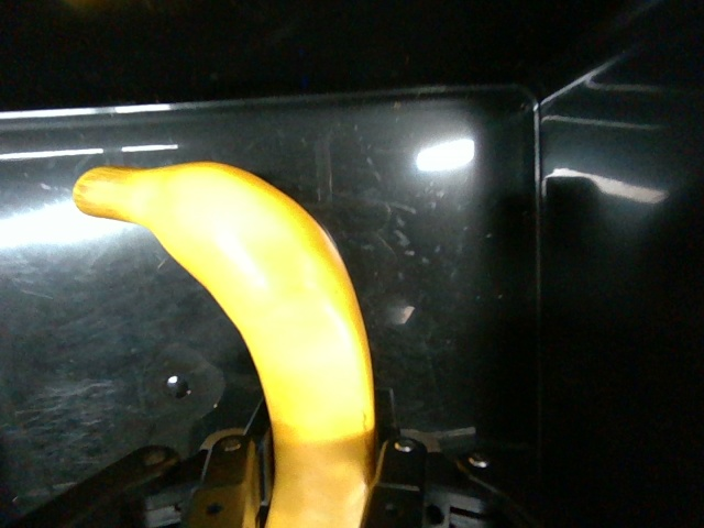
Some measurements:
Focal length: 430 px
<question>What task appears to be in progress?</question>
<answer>The gripper appears to be picking up or holding a banana above a dark bin.</answer>
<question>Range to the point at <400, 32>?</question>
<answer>5 inches</answer>
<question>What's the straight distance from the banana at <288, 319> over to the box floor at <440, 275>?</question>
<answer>3 inches</answer>
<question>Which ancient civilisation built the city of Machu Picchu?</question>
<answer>The Inca civilisation</answer>
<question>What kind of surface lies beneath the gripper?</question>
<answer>A shiny black surface</answer>
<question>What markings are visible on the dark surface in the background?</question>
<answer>The surface bears fine scratches and scuff marks, along with bright reflections of light.</answer>
